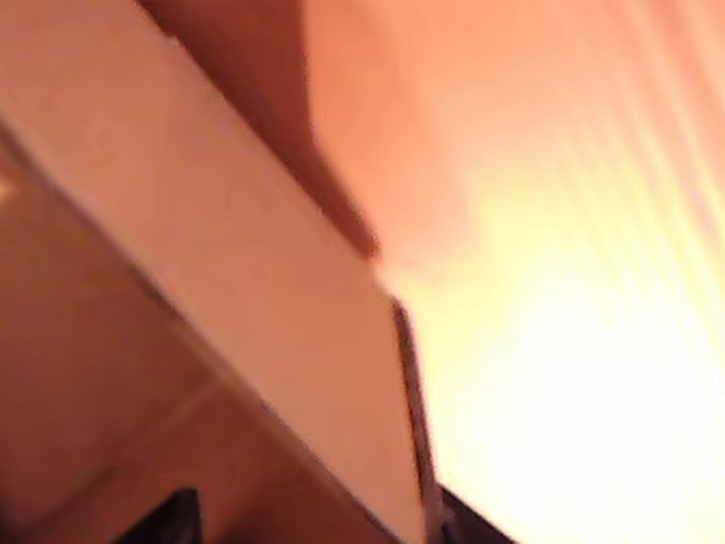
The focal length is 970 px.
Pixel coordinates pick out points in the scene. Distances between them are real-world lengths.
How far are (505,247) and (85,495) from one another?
0.09 m

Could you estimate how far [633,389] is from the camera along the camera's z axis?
0.582 ft

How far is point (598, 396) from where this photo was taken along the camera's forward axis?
17.8 cm

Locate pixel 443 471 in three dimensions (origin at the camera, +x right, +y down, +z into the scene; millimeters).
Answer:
(15, 38, 184)

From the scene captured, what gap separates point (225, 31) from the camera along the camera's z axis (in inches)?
5.65

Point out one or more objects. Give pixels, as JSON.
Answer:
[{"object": "box wall", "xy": [197, 227]}]

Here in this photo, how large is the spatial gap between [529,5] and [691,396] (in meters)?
0.08

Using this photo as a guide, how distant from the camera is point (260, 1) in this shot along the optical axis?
0.14m

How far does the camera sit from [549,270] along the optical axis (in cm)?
16.6

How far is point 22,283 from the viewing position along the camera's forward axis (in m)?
0.16

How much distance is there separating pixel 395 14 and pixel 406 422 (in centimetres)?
5.9

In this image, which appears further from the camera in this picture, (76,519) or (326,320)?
(76,519)

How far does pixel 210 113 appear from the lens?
0.445 ft

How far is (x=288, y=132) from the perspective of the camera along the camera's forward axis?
0.15m

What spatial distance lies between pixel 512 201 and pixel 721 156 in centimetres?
3.2

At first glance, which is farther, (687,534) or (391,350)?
(687,534)

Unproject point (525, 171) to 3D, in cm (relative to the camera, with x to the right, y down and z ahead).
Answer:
(2.5, -1.6, 15.7)

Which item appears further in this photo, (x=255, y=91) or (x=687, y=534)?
(x=687, y=534)
